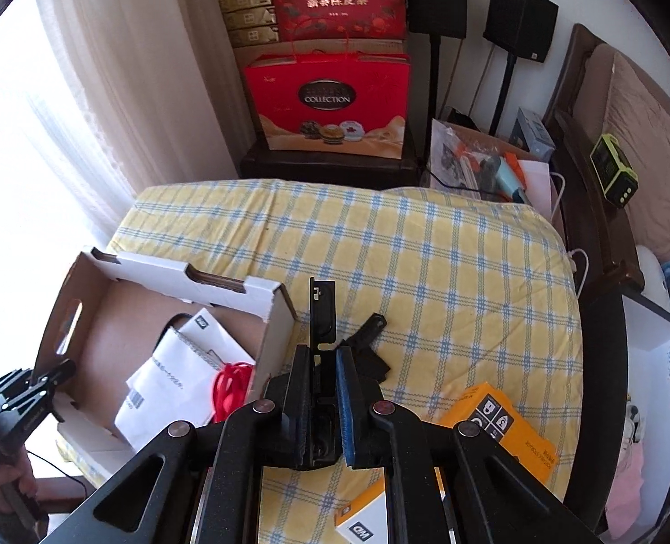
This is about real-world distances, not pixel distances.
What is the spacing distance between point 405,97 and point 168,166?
46.5cm

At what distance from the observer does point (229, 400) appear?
16.3 centimetres

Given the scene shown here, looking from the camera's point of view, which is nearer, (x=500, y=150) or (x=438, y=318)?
(x=438, y=318)

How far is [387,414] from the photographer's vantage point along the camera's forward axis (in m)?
0.070

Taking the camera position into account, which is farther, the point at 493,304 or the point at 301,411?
the point at 493,304

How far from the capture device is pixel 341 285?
0.807 feet

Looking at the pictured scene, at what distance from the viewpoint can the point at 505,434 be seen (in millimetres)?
138

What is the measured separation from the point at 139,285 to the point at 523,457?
15.29 inches

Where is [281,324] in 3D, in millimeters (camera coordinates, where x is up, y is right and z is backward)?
(-37, -38, -192)

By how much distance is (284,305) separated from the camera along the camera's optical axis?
0.194m

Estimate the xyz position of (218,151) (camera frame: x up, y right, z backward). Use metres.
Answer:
(0.262, -0.246, -0.520)

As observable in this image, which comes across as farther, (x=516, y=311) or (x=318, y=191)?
(x=318, y=191)

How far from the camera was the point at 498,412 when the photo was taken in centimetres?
14.7

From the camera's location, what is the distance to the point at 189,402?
0.172 m

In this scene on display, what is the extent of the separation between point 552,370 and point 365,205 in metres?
0.256

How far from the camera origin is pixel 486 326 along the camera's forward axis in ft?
0.717

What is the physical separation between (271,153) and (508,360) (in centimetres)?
64.6

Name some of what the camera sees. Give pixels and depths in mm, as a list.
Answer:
- flat black plastic tray insert (323,318): 132 mm
- yellow checked tablecloth (441,270): 248 mm
